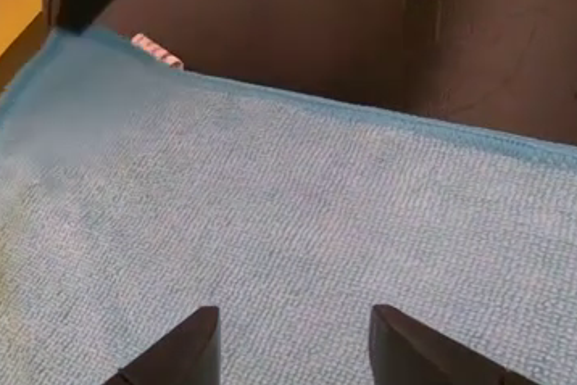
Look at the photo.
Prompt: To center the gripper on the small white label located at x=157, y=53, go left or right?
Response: For the small white label located at x=157, y=53, it's left.

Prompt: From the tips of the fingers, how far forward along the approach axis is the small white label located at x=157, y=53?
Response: Roughly 0.17 m ahead of the tips.

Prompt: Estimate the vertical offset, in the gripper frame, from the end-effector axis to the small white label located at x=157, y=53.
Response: The TCP, moving up or down in gripper coordinates to center on the small white label located at x=157, y=53, needs to go 0.06 m up.

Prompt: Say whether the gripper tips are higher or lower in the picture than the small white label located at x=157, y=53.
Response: The gripper tips are lower in the picture.

